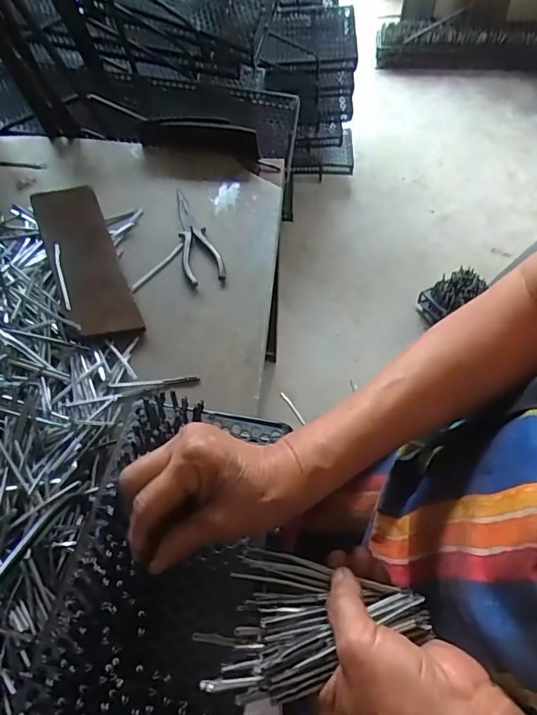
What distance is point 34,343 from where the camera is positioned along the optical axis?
0.56 metres

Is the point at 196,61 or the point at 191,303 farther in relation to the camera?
the point at 196,61

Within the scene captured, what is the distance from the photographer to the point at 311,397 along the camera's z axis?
1102 millimetres

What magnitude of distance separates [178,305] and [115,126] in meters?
0.37

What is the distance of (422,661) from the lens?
256 mm

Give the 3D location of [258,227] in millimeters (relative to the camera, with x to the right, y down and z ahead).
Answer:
(-14, -177, 673)

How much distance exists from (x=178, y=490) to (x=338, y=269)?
43.00 inches

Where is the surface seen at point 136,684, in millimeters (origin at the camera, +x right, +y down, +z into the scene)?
(-79, 196, 296)

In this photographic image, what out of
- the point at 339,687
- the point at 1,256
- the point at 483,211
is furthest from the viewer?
the point at 483,211

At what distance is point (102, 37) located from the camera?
2.972 feet

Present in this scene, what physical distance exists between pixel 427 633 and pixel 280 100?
2.830ft

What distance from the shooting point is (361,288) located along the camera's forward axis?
1281 mm

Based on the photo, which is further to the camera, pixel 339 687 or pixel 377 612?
pixel 377 612

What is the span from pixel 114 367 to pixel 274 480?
0.31 m

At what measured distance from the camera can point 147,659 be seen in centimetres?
33.2

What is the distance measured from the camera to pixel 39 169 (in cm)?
75.5

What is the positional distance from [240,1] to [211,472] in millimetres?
886

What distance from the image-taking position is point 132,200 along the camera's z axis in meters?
0.72

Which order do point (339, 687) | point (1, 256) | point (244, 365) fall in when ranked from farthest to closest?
1. point (1, 256)
2. point (244, 365)
3. point (339, 687)

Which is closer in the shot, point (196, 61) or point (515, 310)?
point (515, 310)

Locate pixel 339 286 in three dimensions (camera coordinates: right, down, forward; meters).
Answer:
(0.184, -0.184, 1.283)

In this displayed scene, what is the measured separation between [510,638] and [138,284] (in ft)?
1.74

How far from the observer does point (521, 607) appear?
253mm
